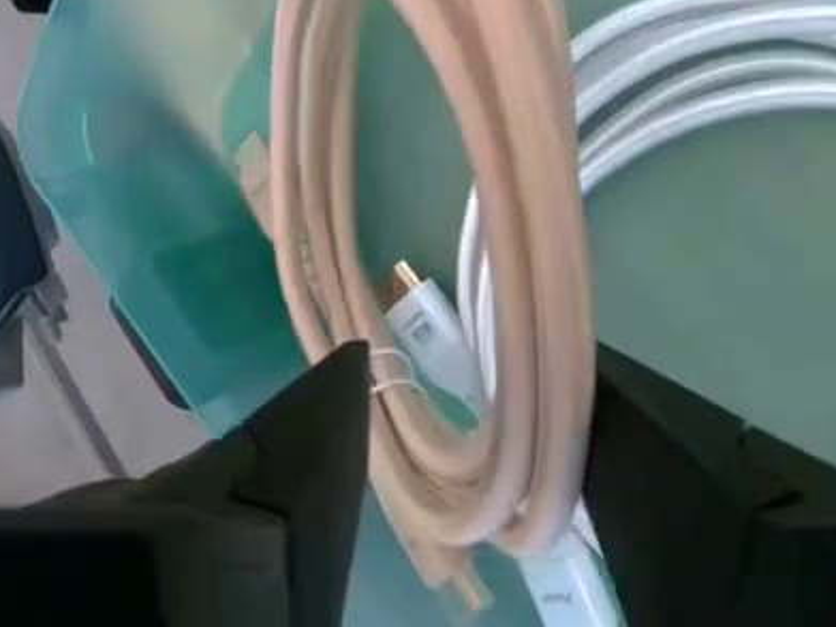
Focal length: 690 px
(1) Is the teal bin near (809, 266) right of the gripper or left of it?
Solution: right
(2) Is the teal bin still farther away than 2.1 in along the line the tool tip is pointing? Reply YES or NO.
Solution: NO
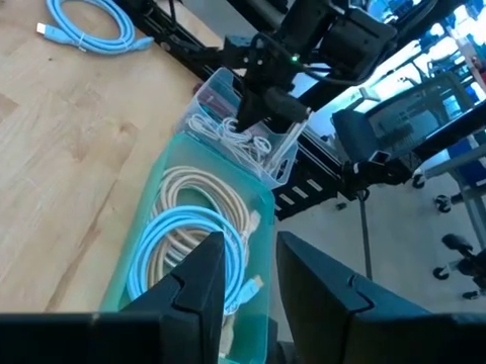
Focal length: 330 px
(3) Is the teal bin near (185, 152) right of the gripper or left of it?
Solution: left
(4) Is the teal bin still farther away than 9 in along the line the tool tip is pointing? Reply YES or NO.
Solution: YES
